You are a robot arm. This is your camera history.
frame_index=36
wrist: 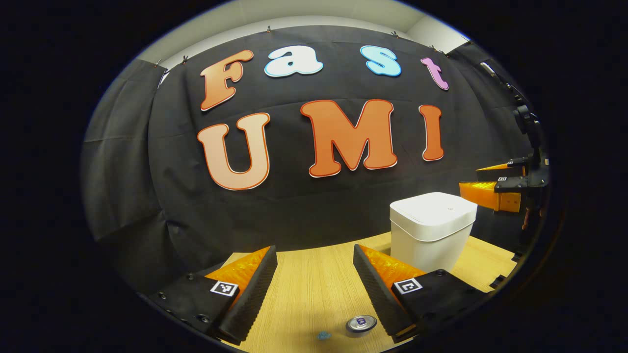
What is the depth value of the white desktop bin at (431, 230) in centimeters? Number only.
23.1
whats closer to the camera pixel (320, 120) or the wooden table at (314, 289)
wooden table at (314, 289)
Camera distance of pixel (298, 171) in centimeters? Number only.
56.5
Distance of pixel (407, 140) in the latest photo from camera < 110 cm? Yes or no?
Yes
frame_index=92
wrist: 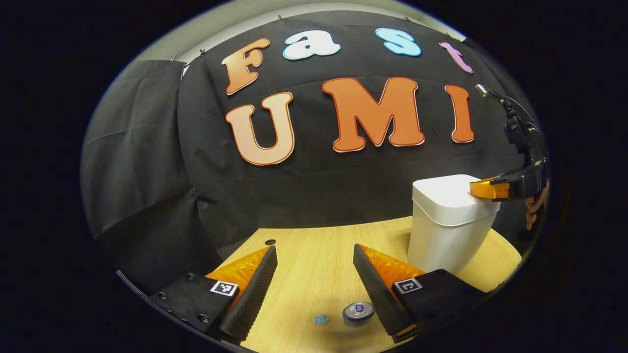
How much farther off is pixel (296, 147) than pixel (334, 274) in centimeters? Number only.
17.7
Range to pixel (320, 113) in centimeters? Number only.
51.6
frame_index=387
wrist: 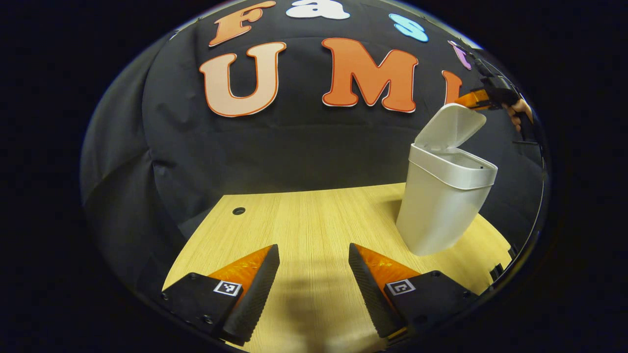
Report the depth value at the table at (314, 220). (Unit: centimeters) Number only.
49.0
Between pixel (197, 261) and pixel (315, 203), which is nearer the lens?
pixel (197, 261)
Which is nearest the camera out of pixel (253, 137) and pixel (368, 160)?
pixel (253, 137)
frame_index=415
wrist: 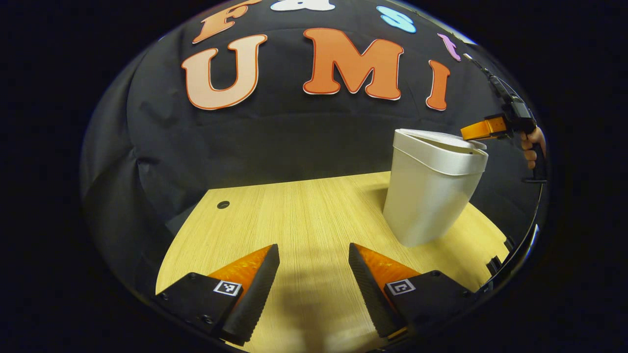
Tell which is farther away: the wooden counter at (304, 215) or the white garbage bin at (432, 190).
wooden counter
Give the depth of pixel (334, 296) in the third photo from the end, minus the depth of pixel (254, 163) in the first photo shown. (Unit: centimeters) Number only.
-24.0
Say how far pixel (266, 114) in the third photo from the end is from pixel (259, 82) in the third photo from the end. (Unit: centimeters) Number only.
18.0
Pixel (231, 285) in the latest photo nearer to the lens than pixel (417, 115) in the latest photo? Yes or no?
Yes
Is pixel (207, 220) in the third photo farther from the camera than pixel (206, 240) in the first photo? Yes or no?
No
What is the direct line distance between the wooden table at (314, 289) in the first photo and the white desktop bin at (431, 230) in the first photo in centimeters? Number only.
39.4
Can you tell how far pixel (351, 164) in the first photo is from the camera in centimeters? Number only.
55.5
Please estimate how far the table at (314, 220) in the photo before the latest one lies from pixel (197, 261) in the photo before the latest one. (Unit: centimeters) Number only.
40.1
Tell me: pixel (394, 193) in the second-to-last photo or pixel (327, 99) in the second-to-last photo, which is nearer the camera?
pixel (327, 99) in the second-to-last photo
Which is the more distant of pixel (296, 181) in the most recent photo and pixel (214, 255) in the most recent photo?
pixel (296, 181) in the most recent photo
